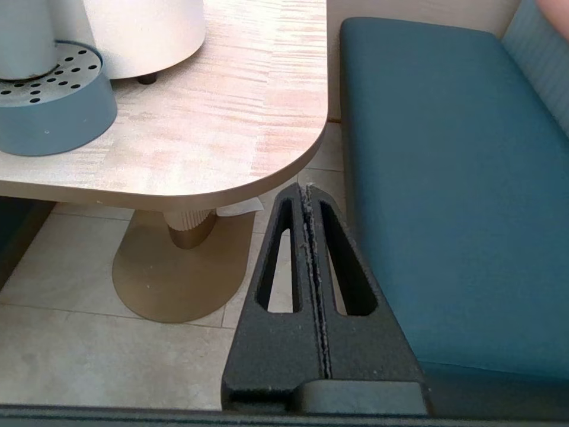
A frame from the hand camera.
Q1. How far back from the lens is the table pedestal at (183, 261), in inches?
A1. 42.8 in.

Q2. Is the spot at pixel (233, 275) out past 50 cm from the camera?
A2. Yep.

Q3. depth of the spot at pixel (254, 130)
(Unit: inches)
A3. 14.4 in.

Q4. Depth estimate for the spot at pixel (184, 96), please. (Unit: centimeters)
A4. 39.9 cm.

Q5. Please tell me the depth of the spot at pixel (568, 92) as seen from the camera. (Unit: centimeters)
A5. 93.9 cm.

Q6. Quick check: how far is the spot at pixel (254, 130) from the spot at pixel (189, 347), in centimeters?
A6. 74.1 cm.

